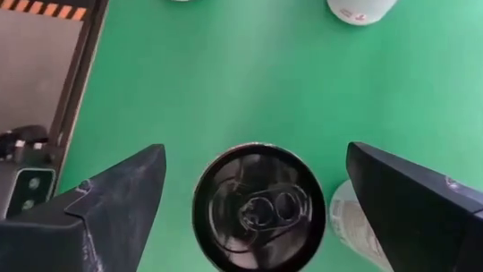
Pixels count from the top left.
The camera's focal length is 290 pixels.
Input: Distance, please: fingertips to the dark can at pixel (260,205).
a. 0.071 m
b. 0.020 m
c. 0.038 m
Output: b. 0.020 m
